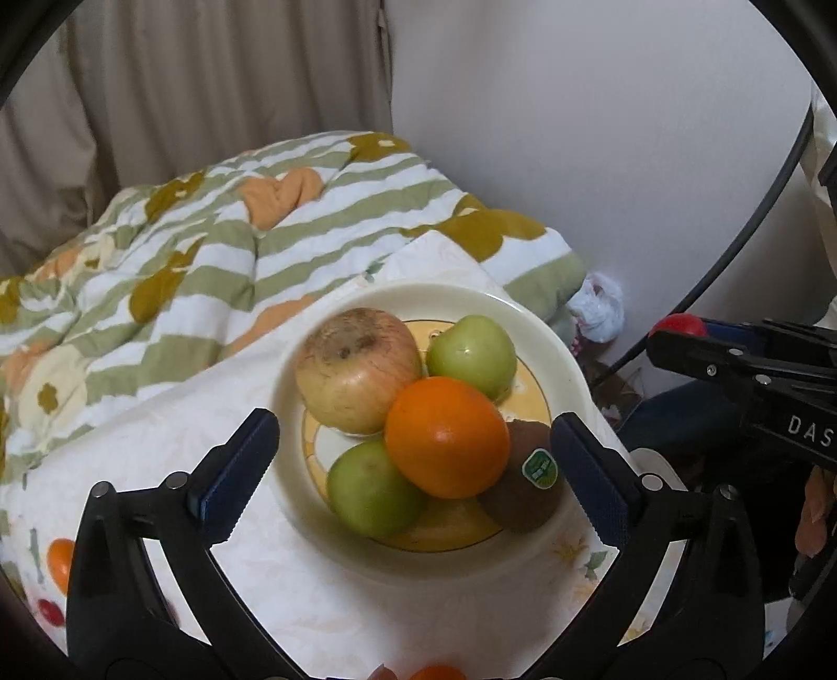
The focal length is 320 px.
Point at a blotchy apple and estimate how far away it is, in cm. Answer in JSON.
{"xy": [355, 366], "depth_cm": 15.0}
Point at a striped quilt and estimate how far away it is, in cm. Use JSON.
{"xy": [208, 251], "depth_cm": 49.0}
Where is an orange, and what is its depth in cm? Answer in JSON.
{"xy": [448, 437], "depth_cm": 11.9}
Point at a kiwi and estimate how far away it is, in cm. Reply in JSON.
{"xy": [529, 486], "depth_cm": 13.3}
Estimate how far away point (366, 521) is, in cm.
12.7
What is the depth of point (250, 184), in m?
0.661
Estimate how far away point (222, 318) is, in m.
0.437
